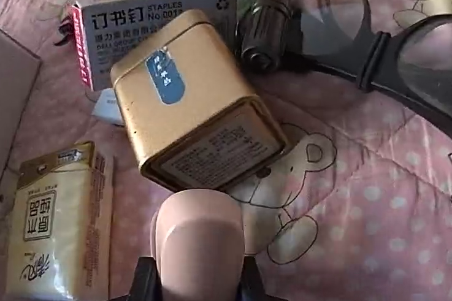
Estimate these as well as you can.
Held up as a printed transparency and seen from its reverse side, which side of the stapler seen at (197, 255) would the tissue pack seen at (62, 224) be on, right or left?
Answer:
right
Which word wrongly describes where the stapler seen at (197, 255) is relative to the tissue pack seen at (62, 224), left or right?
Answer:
left
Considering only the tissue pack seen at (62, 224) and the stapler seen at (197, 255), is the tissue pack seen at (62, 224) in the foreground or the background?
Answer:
the background
